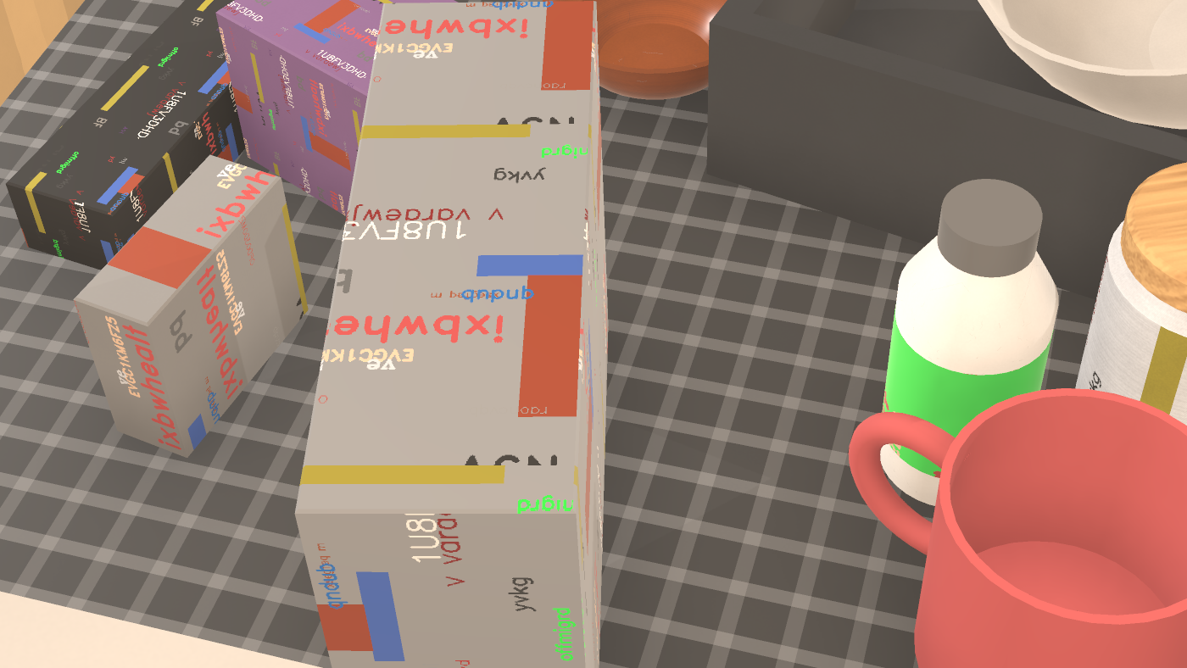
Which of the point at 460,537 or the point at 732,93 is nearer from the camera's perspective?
the point at 460,537

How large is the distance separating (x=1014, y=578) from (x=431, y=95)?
24.2cm

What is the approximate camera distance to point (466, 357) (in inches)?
18.46

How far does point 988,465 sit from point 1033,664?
0.072 m

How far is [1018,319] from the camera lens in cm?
55.8

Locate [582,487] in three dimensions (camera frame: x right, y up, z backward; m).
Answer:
(-0.003, -0.040, -0.470)

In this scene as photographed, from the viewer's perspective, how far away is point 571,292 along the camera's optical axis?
48.4 centimetres

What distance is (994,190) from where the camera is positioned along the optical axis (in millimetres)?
558

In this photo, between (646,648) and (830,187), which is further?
(830,187)

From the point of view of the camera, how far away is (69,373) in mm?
672

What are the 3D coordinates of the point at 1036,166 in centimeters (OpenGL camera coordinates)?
(15.8, 6.0, -65.4)

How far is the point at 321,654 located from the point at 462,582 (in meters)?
0.146

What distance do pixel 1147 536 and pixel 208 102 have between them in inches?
15.38

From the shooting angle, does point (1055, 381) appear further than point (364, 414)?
Yes

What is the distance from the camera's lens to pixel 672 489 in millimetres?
626

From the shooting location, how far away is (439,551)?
44.6 cm

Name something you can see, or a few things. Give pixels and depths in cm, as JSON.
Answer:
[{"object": "bottle", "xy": [968, 320], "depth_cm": 55.8}, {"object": "mug", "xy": [1046, 529], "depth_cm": 59.6}]

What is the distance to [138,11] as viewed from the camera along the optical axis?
32.51 inches
